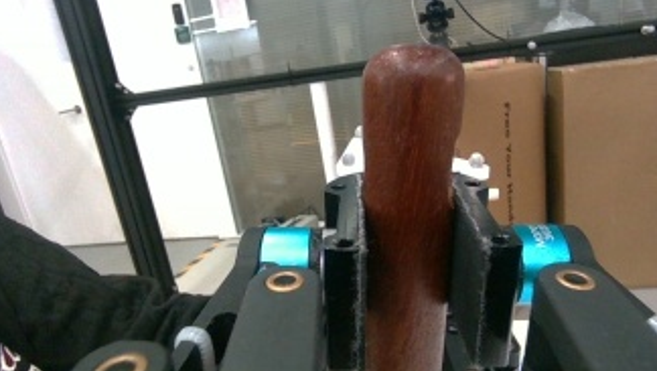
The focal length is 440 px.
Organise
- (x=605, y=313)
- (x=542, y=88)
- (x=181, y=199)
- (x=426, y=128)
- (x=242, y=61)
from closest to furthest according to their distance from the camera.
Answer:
1. (x=605, y=313)
2. (x=426, y=128)
3. (x=542, y=88)
4. (x=242, y=61)
5. (x=181, y=199)

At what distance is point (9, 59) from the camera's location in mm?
3182

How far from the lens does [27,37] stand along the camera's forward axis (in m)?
3.122

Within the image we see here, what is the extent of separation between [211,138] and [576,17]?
2.197 metres

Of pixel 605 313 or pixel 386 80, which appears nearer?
pixel 605 313

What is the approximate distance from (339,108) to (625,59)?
55.68 inches

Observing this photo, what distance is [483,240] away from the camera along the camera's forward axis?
0.080 metres

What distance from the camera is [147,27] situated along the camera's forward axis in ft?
9.379

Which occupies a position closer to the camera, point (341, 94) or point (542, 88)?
point (542, 88)

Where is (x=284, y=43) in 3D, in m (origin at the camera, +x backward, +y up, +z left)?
(-2.626, 0.833, 0.251)

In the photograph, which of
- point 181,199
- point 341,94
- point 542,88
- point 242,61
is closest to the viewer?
point 542,88

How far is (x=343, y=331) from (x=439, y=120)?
0.044m

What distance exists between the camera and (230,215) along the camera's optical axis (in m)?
2.965

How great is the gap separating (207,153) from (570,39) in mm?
2314

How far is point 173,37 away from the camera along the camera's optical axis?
2.826 meters

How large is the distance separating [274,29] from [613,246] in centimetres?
207.4

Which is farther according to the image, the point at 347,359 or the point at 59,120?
the point at 59,120

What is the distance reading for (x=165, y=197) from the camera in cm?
306.4

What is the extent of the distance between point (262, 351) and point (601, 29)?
48.27 inches

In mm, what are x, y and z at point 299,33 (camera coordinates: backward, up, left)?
(-2589, 882, 166)

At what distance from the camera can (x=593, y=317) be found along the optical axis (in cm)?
5.9

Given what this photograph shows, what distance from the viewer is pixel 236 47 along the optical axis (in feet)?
8.907

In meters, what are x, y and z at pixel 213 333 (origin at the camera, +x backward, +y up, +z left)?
(-0.072, -0.024, 0.018)
